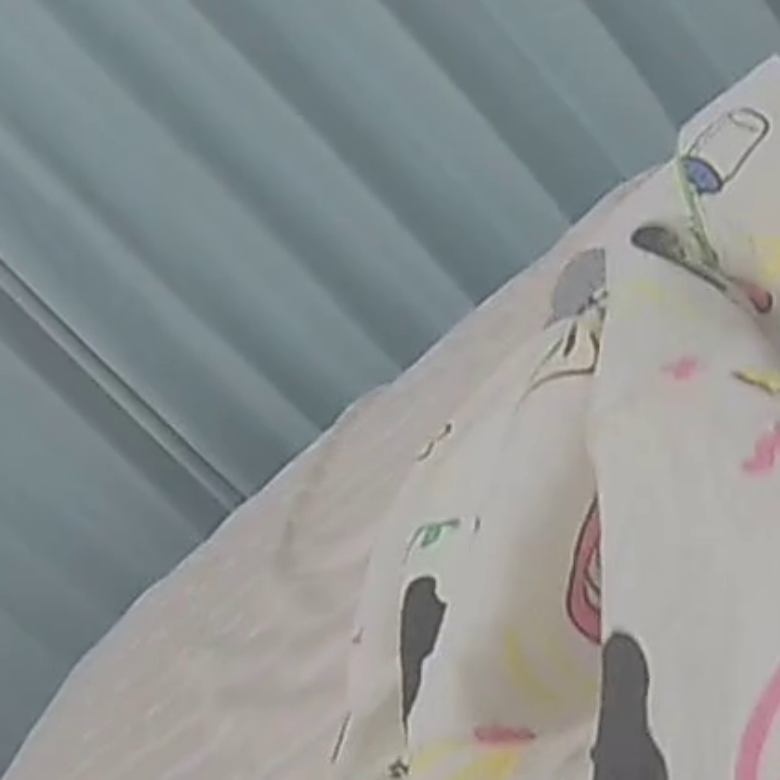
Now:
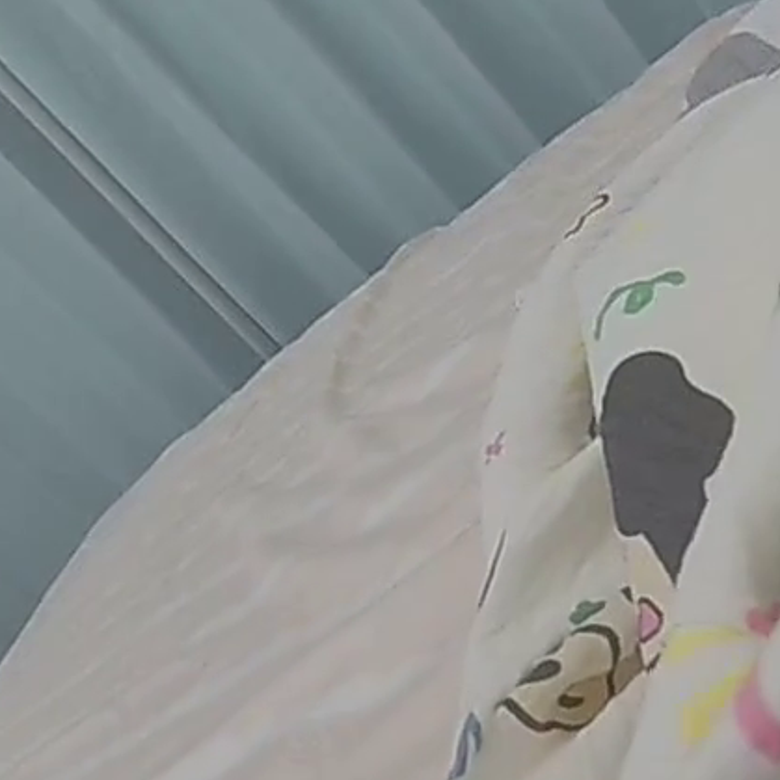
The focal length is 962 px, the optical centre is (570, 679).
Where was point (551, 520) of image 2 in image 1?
[386, 696]
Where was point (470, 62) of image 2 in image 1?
[409, 229]
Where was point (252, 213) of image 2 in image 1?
[213, 374]
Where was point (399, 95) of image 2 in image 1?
[345, 262]
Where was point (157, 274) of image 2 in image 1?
[126, 433]
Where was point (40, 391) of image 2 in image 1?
[18, 545]
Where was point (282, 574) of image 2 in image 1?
[232, 726]
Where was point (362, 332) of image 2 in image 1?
[311, 492]
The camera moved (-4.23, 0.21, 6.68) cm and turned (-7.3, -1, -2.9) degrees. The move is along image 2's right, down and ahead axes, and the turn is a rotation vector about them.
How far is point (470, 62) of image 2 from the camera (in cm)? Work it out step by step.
Match in image 1: (409, 229)
Lens distortion: too large to triangulate
Depth ≈ 120.7 cm
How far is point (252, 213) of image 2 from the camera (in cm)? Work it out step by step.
Match in image 1: (213, 374)
Lens distortion: too large to triangulate
Depth ≈ 138.9 cm
